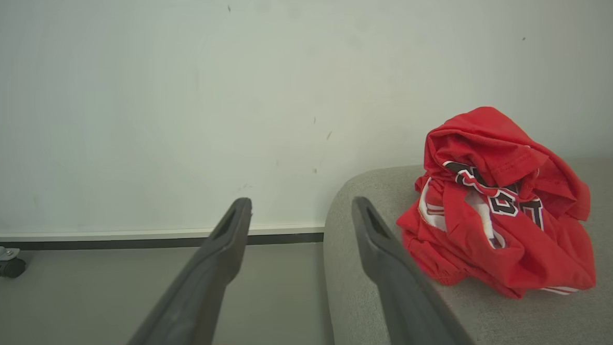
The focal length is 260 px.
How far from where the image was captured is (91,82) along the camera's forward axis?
503mm

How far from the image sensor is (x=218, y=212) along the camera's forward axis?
667 mm

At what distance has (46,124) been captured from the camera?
0.541 meters

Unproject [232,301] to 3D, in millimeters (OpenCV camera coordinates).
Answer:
(-180, 315, 585)

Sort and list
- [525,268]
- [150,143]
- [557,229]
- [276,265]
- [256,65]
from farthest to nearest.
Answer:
[276,265], [150,143], [256,65], [557,229], [525,268]

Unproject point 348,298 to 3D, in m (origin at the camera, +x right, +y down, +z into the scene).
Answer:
(0.056, 0.168, 0.317)

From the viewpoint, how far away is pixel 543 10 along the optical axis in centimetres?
43.7

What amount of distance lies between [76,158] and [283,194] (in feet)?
1.622

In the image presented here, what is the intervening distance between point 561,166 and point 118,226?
91.5 centimetres

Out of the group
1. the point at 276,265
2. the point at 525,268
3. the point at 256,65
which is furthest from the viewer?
the point at 276,265

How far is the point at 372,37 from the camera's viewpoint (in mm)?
470

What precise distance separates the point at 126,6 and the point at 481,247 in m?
0.622

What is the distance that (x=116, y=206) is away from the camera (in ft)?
2.144

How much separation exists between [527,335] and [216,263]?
276 mm

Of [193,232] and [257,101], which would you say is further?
[193,232]

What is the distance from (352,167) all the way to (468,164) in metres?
0.357

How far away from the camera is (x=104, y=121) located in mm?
541

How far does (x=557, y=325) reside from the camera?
0.637 ft

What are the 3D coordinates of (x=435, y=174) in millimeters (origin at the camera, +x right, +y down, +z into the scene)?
(141, 2, 272)

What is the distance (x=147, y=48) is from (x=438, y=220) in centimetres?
55.6

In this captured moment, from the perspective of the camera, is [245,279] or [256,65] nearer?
[256,65]

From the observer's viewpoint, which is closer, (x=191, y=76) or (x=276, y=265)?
(x=191, y=76)

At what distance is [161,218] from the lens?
0.675 meters
